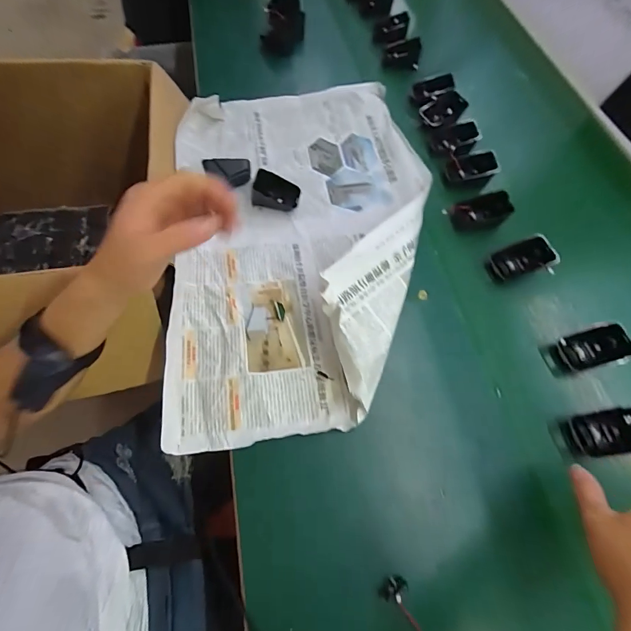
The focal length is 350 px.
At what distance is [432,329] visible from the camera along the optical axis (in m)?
0.443

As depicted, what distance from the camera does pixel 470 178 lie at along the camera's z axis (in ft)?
1.716

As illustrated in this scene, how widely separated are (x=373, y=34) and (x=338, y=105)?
0.286m

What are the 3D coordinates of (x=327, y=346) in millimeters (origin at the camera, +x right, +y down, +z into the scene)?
(12, 34, 413)

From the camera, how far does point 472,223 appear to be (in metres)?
0.511

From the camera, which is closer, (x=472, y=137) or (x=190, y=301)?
(x=190, y=301)

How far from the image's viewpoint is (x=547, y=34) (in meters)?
1.132

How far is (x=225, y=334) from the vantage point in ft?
1.329

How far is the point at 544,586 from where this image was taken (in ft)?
1.292

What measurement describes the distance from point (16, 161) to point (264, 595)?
0.881m

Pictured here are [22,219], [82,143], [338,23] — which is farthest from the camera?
[338,23]

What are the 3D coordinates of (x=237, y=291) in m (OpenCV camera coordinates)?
(-0.101, -0.033, 0.434)

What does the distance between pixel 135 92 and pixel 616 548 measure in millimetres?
772

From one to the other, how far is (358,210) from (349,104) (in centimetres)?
22.0

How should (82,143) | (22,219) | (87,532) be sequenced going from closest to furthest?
(87,532)
(82,143)
(22,219)

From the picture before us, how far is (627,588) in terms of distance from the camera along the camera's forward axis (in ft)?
0.839

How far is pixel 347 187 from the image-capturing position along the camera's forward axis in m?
0.518

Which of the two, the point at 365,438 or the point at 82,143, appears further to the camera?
the point at 82,143

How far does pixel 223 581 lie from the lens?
1.371 feet

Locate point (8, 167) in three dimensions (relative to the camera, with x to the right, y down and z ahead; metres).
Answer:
(-0.647, -0.312, 0.661)

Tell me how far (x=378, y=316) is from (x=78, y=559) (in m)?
0.381

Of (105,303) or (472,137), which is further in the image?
(472,137)

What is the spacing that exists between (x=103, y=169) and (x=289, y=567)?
2.496 ft
